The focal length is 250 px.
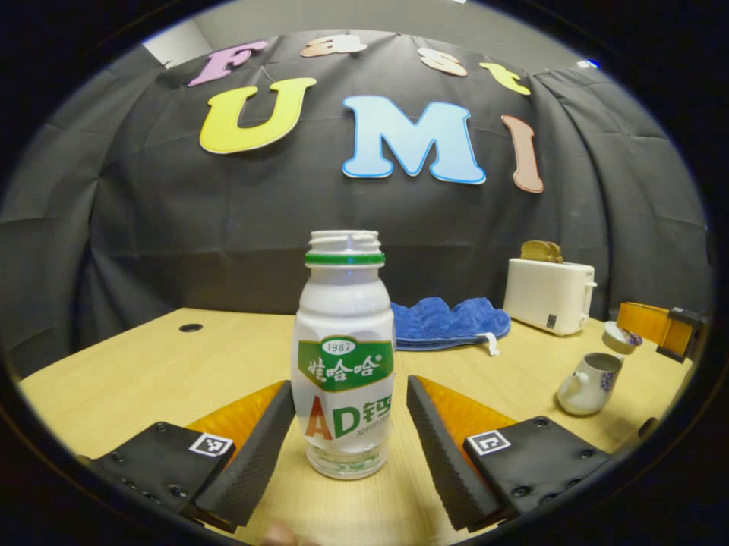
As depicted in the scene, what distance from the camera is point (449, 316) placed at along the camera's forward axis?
0.492 m

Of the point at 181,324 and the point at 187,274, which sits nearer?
the point at 181,324

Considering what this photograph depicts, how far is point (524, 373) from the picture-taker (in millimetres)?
294

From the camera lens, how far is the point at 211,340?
41.3cm

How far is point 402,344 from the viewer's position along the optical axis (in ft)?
1.383

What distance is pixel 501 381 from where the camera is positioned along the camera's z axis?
28.5 cm

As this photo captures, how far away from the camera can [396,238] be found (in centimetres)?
58.6

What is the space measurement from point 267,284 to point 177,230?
0.345 m

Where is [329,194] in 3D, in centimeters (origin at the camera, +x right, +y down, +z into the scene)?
(-8.2, -21.9, 56.1)

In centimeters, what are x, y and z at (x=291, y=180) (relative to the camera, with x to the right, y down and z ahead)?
(-18.1, -26.8, 55.1)

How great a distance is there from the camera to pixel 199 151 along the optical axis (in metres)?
0.516

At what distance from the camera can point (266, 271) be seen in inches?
22.84

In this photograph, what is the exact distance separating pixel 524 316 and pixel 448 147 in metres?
0.549

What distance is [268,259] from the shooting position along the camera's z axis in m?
0.574

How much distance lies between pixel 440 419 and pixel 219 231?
0.658 metres

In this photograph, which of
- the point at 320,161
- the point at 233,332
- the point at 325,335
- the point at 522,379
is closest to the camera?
the point at 325,335

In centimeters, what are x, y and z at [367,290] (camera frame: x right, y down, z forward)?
(0.2, 1.0, 11.6)

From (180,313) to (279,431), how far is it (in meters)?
0.687

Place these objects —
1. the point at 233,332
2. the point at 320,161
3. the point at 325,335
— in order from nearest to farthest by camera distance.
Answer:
1. the point at 325,335
2. the point at 233,332
3. the point at 320,161

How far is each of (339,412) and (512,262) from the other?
637 millimetres

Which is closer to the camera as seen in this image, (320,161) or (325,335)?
(325,335)

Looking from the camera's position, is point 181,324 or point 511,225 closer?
point 181,324

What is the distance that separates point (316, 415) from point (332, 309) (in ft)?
0.241
